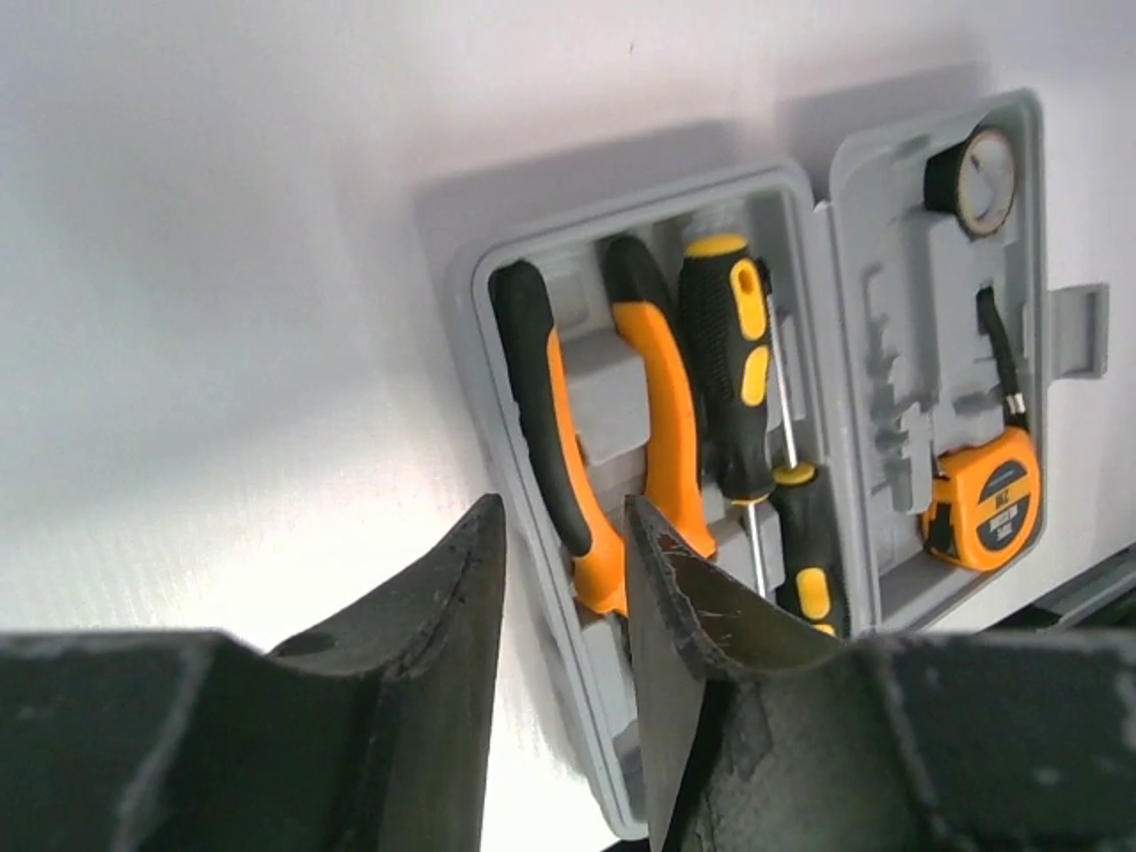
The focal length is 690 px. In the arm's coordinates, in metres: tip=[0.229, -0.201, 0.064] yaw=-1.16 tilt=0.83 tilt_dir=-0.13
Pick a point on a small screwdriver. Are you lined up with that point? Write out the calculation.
Small screwdriver: at (723, 318)
Where the gripper would land, going straight down: (488, 472)
Error right in the image ≈ 0.066 m
Error up in the image ≈ 0.039 m
Image right, in the arm's axes = (cos(yaw), sin(yaw)) = (cos(-1.16), sin(-1.16)) = (0.399, -0.917)
Image up, in the arm's axes = (-sin(yaw), cos(yaw)) = (0.917, 0.399)
Move = error right × image right + error up × image up = 0.066 × (0.399, -0.917) + 0.039 × (0.917, 0.399) = (0.062, -0.045) m
Target = tip + move = (0.229, -0.201) + (0.062, -0.045) = (0.291, -0.246) m
Distance to move = √(0.062² + (-0.045)²) = 0.077 m
Lined up (within 0.02 m)? 0.077 ≥ 0.02, so no
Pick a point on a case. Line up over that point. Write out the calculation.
Case: at (877, 276)
Where the gripper would land, going straight down: (488, 472)
Error right in the image ≈ 0.162 m
Error up in the image ≈ 0.053 m
Image right, in the arm's axes = (cos(yaw), sin(yaw)) = (cos(-1.16), sin(-1.16)) = (0.399, -0.917)
Image up, in the arm's axes = (-sin(yaw), cos(yaw)) = (0.917, 0.399)
Move = error right × image right + error up × image up = 0.162 × (0.399, -0.917) + 0.053 × (0.917, 0.399) = (0.113, -0.127) m
Target = tip + move = (0.229, -0.201) + (0.113, -0.127) = (0.342, -0.328) m
Distance to move = √(0.113² + (-0.127)²) = 0.170 m
Lined up already (within 0.02 m)? 0.170 ≥ 0.02, so no
